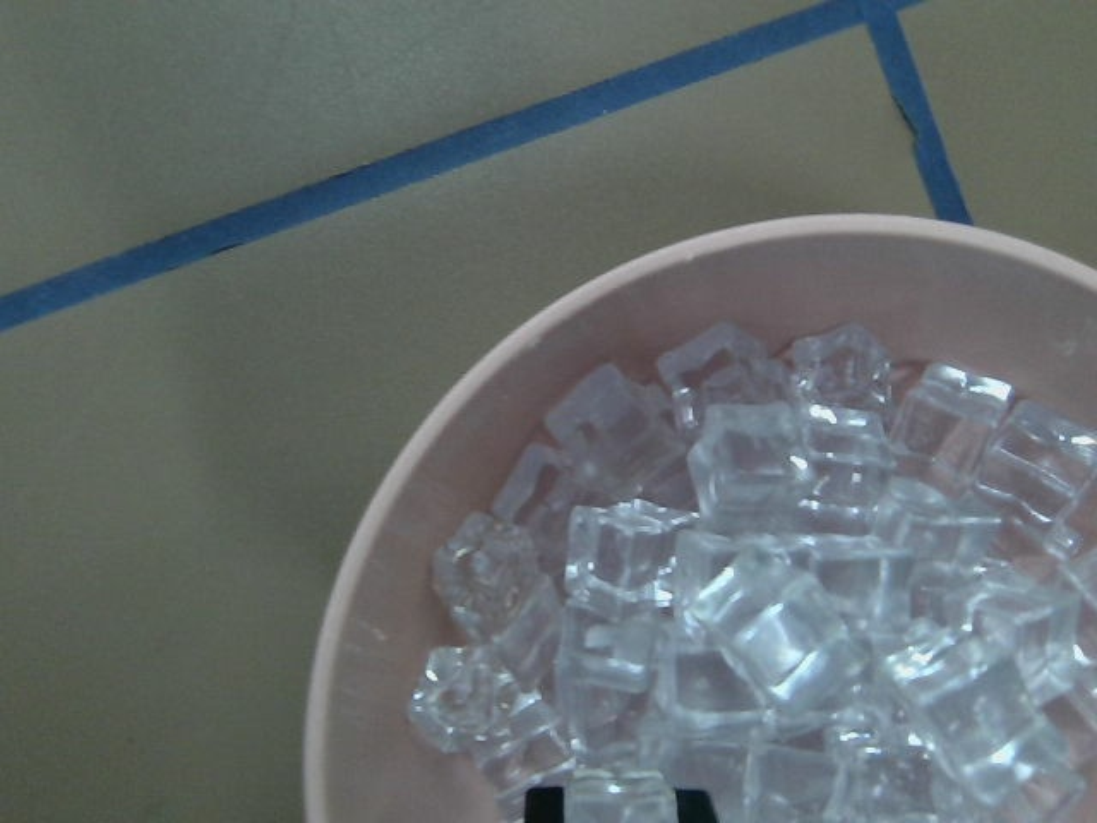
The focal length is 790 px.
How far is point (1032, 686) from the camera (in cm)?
18.2
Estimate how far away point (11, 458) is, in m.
0.238
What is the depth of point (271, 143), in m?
0.239
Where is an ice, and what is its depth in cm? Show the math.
Position in the image: (840, 367)
Opposite edges: (794, 369), (888, 369)
Size in pixels = 888 - 794 = 94 px
Physical size ≈ 2.3 cm
Distance = focal length · physical size / size in pixels = 790 · 2.3 / 94 = 19.3 cm
